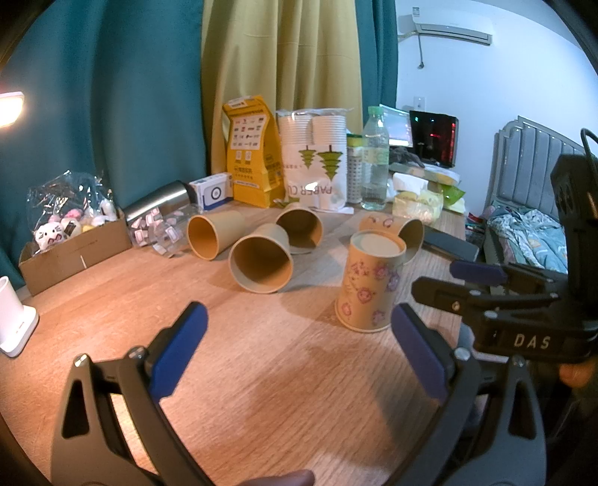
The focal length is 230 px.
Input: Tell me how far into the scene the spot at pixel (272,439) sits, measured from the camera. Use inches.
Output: Roughly 4.5 in from the viewpoint.
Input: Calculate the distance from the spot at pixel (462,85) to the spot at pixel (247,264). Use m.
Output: Estimated: 2.402 m.
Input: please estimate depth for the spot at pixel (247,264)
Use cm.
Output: Around 28.4 cm.
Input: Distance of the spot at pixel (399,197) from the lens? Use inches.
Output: The camera is 17.2 in from the spot at pixel (399,197).
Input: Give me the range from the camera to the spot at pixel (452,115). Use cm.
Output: Depth: 149.7 cm.
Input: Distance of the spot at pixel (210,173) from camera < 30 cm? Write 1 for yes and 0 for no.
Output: 0
